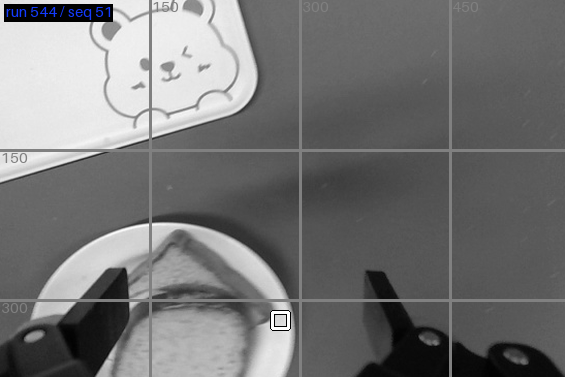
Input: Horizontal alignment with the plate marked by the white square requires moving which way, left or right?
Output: right
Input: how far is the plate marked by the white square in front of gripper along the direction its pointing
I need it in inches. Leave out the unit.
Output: 7.1
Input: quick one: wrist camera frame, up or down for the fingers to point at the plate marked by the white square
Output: down
